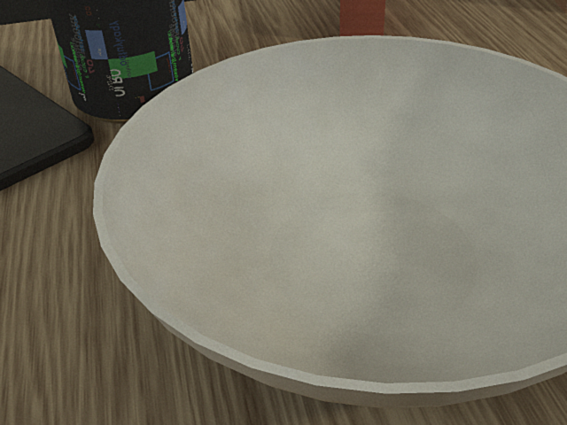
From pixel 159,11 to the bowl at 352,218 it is 0.136 metres.
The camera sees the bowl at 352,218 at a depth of 0.287 metres.
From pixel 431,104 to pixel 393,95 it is 0.017 metres.
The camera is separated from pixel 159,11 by 0.327 metres.
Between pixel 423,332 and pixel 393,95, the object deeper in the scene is pixel 393,95.
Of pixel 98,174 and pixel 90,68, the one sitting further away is pixel 90,68.
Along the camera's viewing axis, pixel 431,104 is 0.312 metres out.
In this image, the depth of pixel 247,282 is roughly 0.259 metres.
